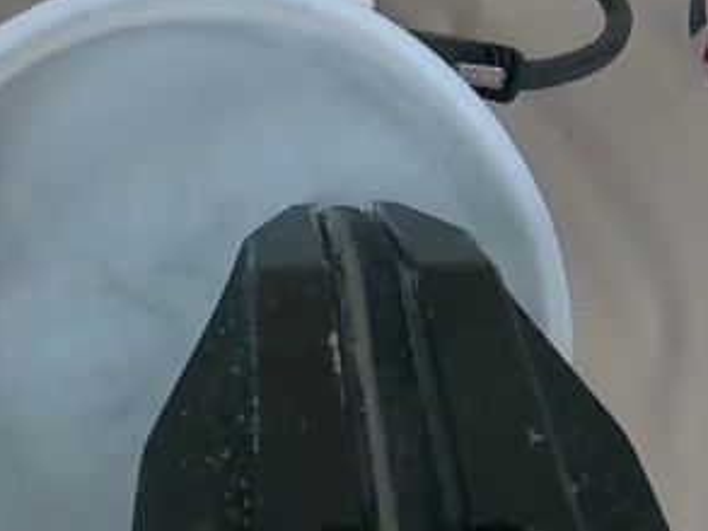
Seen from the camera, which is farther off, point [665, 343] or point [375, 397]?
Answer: Point [665, 343]
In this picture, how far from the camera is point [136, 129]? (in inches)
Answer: Around 4.2 inches
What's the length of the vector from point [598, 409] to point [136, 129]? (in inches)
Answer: Around 2.4 inches
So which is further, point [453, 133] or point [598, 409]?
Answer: Point [453, 133]
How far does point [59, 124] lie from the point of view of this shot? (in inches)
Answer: Around 4.0 inches
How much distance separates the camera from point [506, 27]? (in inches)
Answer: Around 11.1 inches
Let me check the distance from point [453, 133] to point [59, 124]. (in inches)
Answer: Around 1.7 inches
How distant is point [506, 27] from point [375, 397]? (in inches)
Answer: Around 9.3 inches
